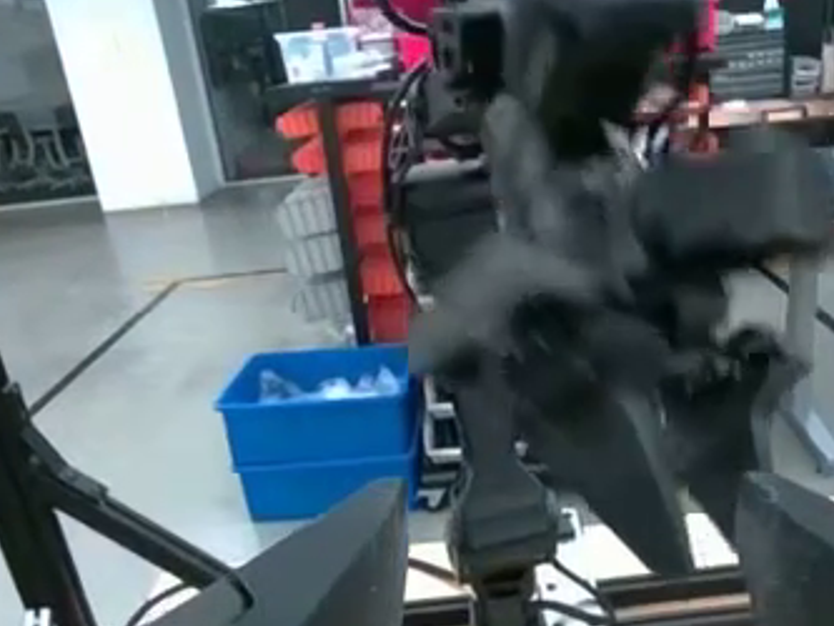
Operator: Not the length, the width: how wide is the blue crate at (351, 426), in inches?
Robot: ~21.9 inches
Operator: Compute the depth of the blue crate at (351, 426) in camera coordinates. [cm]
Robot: ~235.8 centimetres
